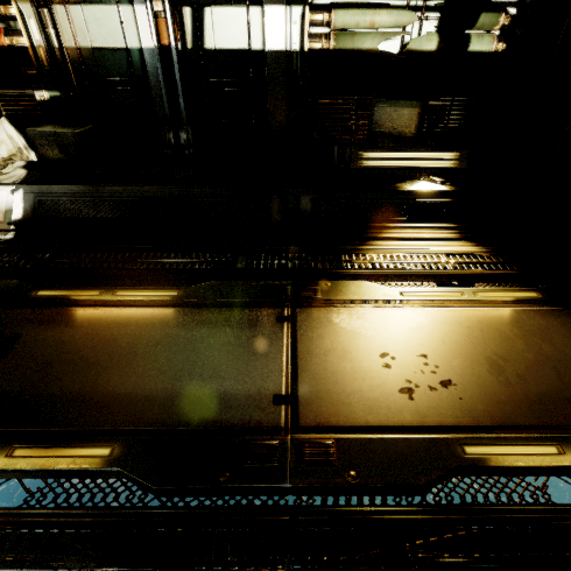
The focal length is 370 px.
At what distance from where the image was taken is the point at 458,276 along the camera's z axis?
404 centimetres

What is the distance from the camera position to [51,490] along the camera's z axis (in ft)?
7.27

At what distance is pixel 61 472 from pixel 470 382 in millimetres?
2867

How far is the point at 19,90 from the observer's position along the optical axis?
6.14 metres

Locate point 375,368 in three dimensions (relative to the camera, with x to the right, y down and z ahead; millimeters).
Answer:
(723, 680, 2922)

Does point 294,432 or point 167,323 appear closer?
point 294,432

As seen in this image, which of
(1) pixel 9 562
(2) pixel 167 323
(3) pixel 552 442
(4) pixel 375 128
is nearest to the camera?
(1) pixel 9 562

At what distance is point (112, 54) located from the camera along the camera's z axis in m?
5.87

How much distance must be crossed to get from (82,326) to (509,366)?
12.1ft

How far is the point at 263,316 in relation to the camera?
3.49 metres

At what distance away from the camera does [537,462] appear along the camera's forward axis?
220 cm

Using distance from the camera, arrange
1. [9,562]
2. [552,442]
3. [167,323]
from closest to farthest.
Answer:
1. [9,562]
2. [552,442]
3. [167,323]

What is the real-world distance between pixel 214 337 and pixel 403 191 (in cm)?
328

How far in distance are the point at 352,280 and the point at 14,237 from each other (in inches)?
167

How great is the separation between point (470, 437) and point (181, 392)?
2.04 m

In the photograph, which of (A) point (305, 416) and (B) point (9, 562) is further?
(A) point (305, 416)

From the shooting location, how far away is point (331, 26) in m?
5.63

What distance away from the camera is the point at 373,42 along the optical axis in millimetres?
5637

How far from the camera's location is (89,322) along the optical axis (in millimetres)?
3438

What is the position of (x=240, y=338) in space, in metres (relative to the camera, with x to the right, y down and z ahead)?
(-0.39, 0.48, 3.24)

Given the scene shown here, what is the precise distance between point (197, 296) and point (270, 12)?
439cm

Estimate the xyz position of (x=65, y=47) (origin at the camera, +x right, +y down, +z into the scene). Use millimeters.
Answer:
(-3219, -3459, 5840)

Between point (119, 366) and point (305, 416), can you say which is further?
point (119, 366)
